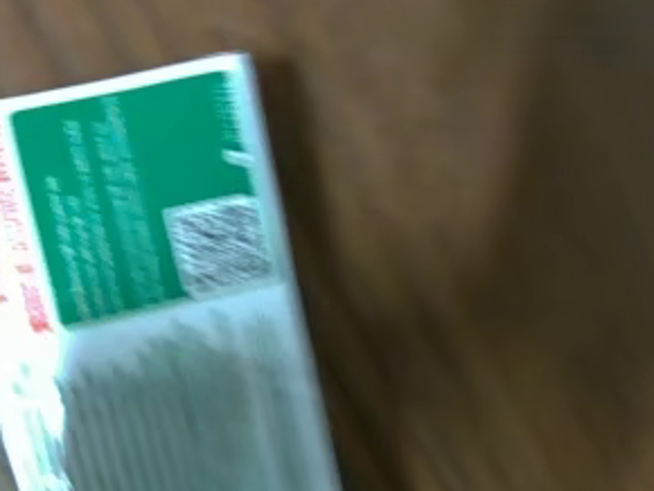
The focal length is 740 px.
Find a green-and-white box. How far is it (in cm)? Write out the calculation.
Position in the image: (100, 192)
Endpoints: (10, 454), (316, 388)
Size in pixels = √((316 − 10)² + (454 − 388)²) = 313 px
Real size ≈ 4.8 cm
Distance = focal length × real size / size in pixels = 740 × 4.8 / 313 = 11.3 cm
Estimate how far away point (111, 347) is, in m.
0.112
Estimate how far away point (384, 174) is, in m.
0.146
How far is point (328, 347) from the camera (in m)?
0.148
